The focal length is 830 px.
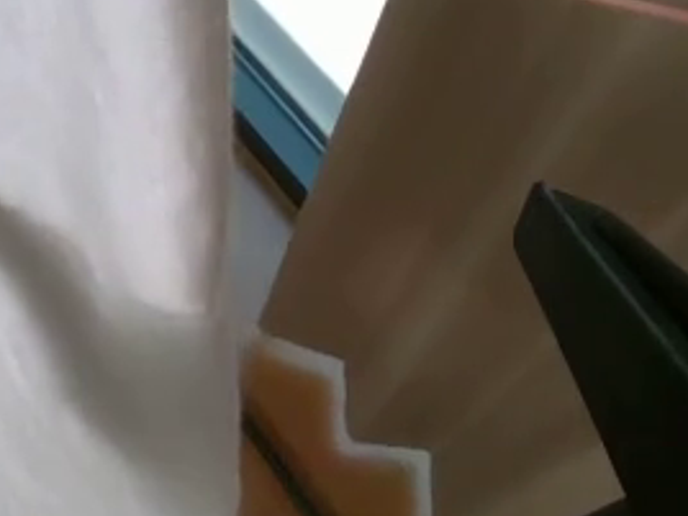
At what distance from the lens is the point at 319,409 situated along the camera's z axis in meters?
1.24

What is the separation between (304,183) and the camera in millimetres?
1415

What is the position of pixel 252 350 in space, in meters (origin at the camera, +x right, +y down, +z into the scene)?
(-0.140, 0.140, 1.262)

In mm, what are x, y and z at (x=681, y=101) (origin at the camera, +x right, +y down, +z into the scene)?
(224, -107, 627)

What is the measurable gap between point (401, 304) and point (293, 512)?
359 mm

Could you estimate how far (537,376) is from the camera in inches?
37.68

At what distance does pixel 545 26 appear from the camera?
26.61 inches

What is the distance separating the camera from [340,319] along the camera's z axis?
1175 millimetres

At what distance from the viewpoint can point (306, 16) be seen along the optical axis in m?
1.39

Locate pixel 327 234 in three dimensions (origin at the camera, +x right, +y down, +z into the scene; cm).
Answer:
(-2.4, -2.8, 102.4)

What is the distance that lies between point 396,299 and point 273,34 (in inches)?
25.58

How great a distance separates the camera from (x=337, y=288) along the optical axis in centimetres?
110.9

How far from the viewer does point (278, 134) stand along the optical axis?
4.782 ft

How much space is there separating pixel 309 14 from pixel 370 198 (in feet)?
1.85

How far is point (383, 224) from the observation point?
97.1 cm

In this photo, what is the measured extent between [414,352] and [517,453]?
15.5 cm

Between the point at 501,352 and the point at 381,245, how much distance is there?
0.582 feet
